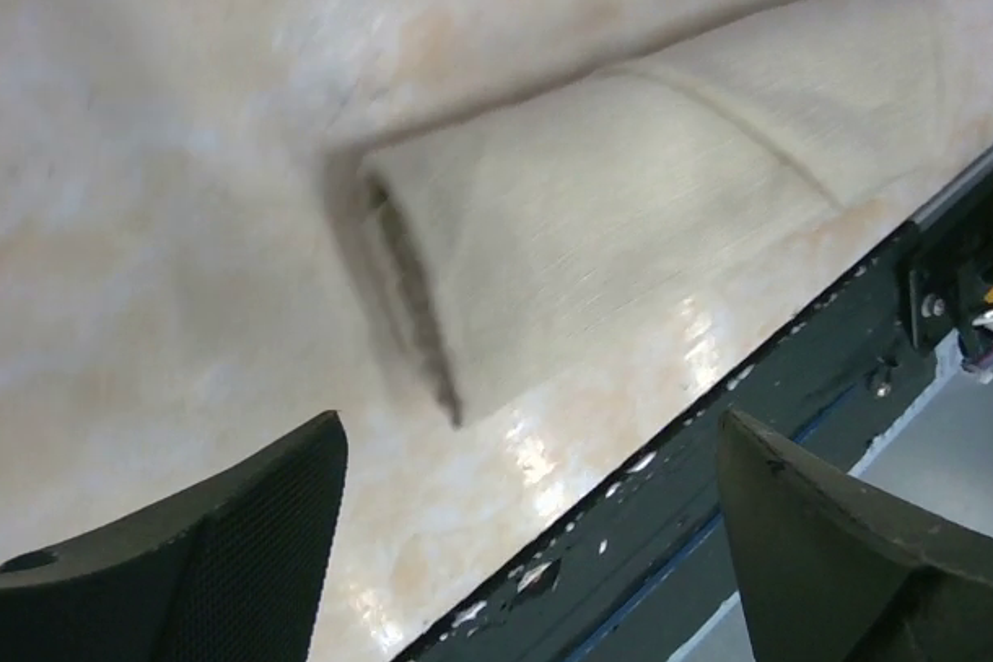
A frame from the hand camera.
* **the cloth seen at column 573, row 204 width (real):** 3.1 in
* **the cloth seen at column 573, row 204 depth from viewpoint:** 8.1 in
